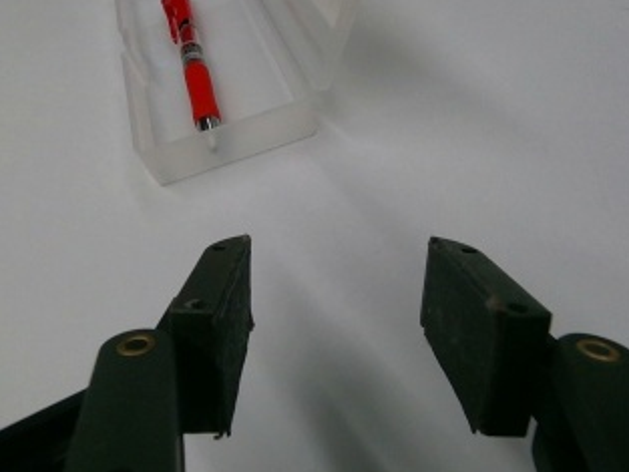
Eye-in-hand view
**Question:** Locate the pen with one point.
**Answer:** (193, 65)

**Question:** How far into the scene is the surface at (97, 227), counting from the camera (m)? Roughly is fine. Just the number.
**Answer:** 0.17

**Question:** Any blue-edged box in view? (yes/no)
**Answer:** no

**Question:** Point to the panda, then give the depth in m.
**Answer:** not in view

